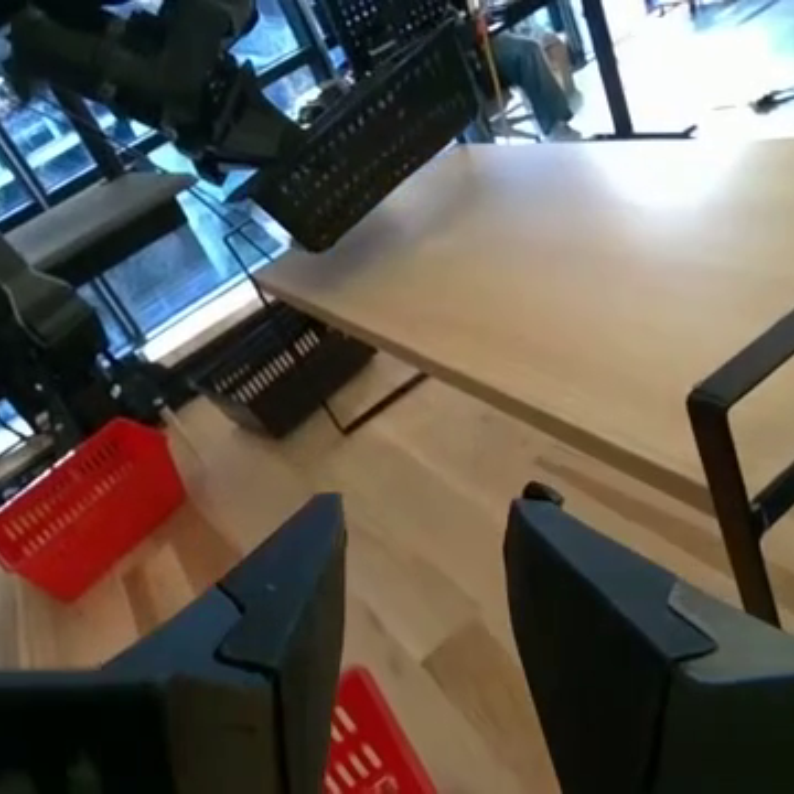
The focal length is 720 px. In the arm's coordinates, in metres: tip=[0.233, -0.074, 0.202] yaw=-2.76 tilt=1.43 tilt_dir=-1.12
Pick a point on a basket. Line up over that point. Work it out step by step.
Basket: at (371, 122)
Where the gripper would land: (563, 779)
Gap right in the image ≈ -0.006 m
Gap up in the image ≈ 0.411 m
Image right, in the arm's axes = (cos(yaw), sin(yaw)) = (cos(-2.76), sin(-2.76)) = (-0.928, -0.372)
Image up, in the arm's axes = (-sin(yaw), cos(yaw)) = (0.372, -0.928)
Move = gap right × image right + gap up × image up = -0.006 × (-0.928, -0.372) + 0.411 × (0.372, -0.928) = (0.158, -0.379) m
Target = tip + move = (0.233, -0.074) + (0.158, -0.379) = (0.391, -0.453) m
Length of the move = √(0.158² + (-0.379)²) = 0.411 m
Already lined up (within 0.02 m)? 0.411 ≥ 0.02, so no
